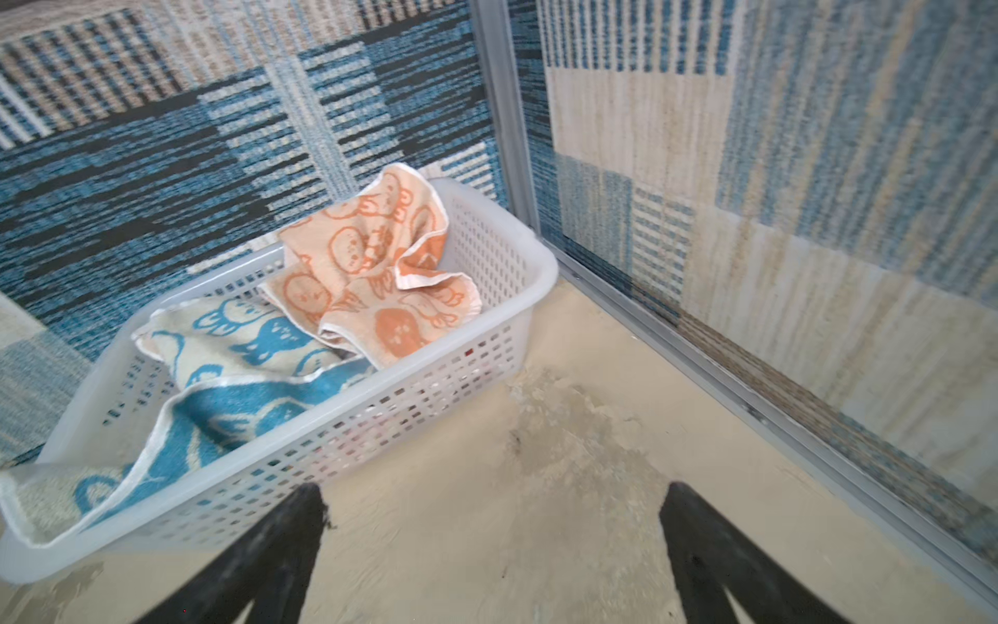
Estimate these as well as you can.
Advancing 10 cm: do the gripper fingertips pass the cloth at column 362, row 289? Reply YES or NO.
NO
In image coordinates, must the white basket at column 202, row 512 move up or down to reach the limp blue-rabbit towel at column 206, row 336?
up
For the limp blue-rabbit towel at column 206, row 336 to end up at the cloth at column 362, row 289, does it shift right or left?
right
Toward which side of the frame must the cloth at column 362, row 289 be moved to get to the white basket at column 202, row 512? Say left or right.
left
